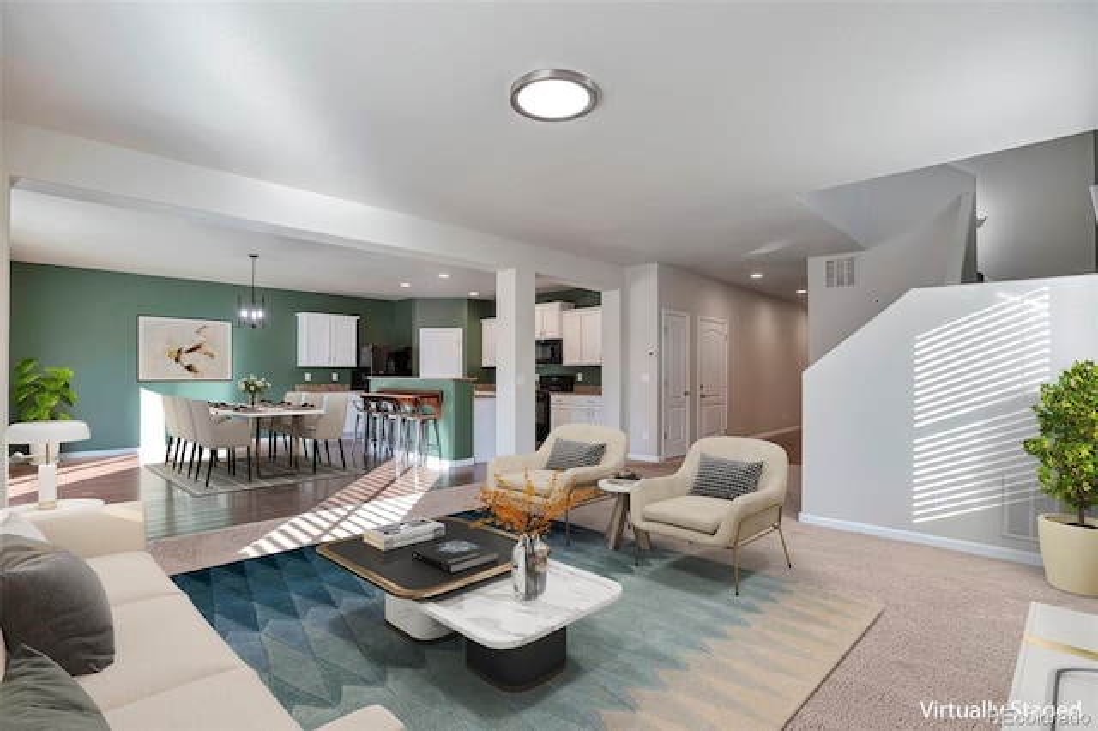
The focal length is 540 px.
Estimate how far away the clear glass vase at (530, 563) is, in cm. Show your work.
Edge pixels: (531, 534), (527, 600)
Physical span ≈ 27.1 cm
Span in the image = √((531 − 527)² + (600 − 534)²) = 66 px
Depth = focal length × physical span / span in the image = 540 × 27.1 / 66 = 221.7 cm
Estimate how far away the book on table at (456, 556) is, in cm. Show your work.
Edge pixels: (422, 563), (497, 549)
Physical span ≈ 34.7 cm
Span in the image = √((497 − 422)² + (563 − 549)²) = 76 px
Depth = focal length × physical span / span in the image = 540 × 34.7 / 76 = 246.6 cm
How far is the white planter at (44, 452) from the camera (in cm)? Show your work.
Edge pixels: (29, 453), (60, 453)
Physical span ≈ 17.6 cm
Span in the image = 60 − 29 = 31 px
Depth = focal length × physical span / span in the image = 540 × 17.6 / 31 = 306.6 cm
